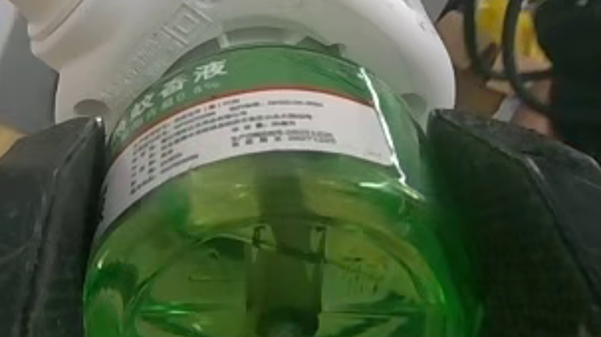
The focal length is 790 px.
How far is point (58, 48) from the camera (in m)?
0.120
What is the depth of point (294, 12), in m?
0.111
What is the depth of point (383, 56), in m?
0.111
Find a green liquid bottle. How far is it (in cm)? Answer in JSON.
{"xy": [264, 250], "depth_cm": 7.9}
